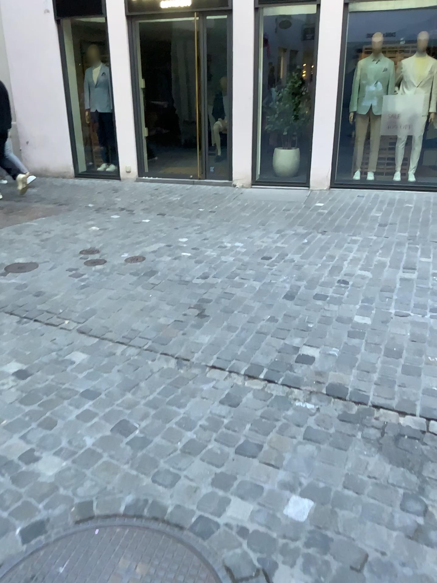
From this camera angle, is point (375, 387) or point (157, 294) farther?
point (157, 294)

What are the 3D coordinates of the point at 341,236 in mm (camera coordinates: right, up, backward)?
(1193, 465, -4680)

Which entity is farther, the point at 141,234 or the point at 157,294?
the point at 141,234

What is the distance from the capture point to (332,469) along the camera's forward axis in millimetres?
1801

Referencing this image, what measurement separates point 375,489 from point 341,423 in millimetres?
378

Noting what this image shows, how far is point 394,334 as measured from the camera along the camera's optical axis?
2.80 meters

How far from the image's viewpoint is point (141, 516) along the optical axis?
160 centimetres

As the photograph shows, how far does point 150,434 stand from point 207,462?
290 mm

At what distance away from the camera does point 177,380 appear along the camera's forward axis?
94.9 inches

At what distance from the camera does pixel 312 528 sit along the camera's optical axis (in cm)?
155

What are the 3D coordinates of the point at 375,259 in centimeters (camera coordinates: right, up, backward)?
(131, 21, -403)

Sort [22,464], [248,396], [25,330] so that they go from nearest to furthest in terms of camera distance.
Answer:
[22,464], [248,396], [25,330]

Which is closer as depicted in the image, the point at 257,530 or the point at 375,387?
the point at 257,530

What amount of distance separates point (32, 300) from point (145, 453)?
71.2 inches

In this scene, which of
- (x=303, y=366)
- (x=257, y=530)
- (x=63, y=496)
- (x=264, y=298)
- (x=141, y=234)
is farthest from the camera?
(x=141, y=234)

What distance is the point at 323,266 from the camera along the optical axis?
152 inches

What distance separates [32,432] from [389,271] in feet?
9.30

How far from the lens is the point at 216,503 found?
165cm

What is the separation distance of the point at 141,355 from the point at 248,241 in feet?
7.04

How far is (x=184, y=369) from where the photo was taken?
2.51 meters

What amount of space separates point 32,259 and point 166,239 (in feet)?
3.95

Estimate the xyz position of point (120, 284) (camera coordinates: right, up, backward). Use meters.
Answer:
(-0.71, 0.00, -3.55)

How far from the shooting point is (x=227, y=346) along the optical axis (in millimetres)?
2732
